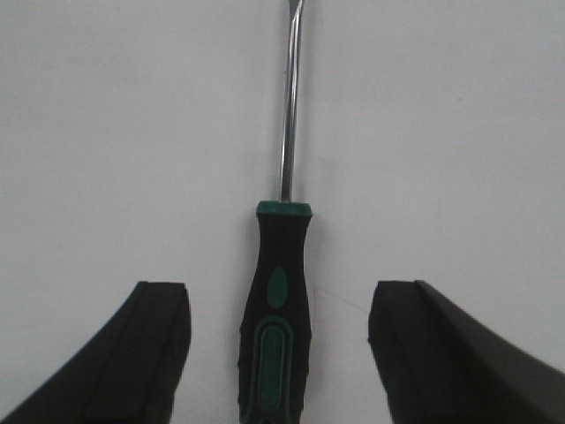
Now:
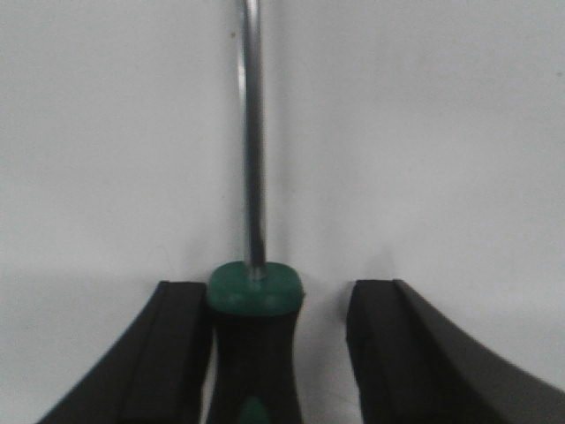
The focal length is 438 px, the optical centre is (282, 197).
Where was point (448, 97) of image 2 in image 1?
[383, 114]
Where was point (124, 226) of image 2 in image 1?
[196, 183]
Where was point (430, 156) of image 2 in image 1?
[374, 147]
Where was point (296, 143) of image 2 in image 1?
[299, 137]
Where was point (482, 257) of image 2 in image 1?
[405, 207]
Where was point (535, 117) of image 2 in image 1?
[430, 127]
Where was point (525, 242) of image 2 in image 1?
[430, 198]
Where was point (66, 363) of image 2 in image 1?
[149, 271]
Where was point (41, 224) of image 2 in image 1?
[148, 181]
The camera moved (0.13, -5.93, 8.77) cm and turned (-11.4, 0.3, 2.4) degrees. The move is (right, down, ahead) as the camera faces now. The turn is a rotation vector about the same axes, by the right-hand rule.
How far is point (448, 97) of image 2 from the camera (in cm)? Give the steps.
Same point in image 1: (383, 114)
Lens distortion: small
Corrected for the turn = (383, 114) rotated by (11.4, -0.3, -2.4) degrees = (381, 15)
Disparity in y = 15 - 97 = -82 px
Pixels from centre = 15 - 197 = -182 px
Depth = (focal length * move down - pixels from centre * move ahead) / disparity = (438 * (-5.93) - (-182) * 8.77) / (-82) = (-2597.34 - (-1596.14)) / (-82) = -1001.2 / (-82) = 12.2 cm
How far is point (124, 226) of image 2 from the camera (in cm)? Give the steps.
Same point in image 1: (196, 183)
Lens distortion: small
Corrected for the turn = (196, 183) rotated by (11.4, -0.3, -2.4) degrees = (189, 98)
Disparity in y = 98 - 226 = -128 px
Pixels from centre = 98 - 197 = -99 px
Depth = (focal length * move down - pixels from centre * move ahead) / disparity = (438 * (-5.93) - (-99) * 8.77) / (-128) = (-2597.34 - (-868.23)) / (-128) = -1729.11 / (-128) = 13.5 cm
